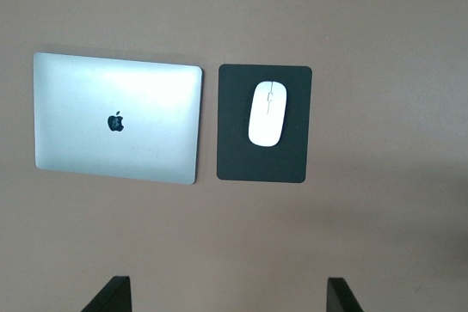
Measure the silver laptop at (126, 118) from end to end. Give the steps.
True span ≈ 30.5 cm
Edge pixels: (34, 111), (198, 125)
Span in the image = √((198 − 34)² + (125 − 111)²) = 165 px
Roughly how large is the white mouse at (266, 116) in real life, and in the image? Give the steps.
True span ≈ 11.3 cm
Edge pixels: (262, 146), (272, 81)
Span in the image = √((272 − 262)² + (146 − 81)²) = 66 px
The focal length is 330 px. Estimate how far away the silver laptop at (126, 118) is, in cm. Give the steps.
Depth = focal length × true span ÷ span in the image = 330 × 30.5 ÷ 165 = 61.0 cm
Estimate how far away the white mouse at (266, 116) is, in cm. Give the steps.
Depth = focal length × true span ÷ span in the image = 330 × 11.3 ÷ 66 = 56.5 cm
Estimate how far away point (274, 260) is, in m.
0.645
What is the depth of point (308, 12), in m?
0.567
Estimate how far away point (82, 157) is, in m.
0.620
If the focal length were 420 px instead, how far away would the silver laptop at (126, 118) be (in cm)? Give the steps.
Depth = focal length × true span ÷ span in the image = 420 × 30.5 ÷ 165 = 77.6 cm
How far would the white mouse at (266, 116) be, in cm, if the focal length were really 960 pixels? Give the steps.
Depth = focal length × true span ÷ span in the image = 960 × 11.3 ÷ 66 = 164.4 cm
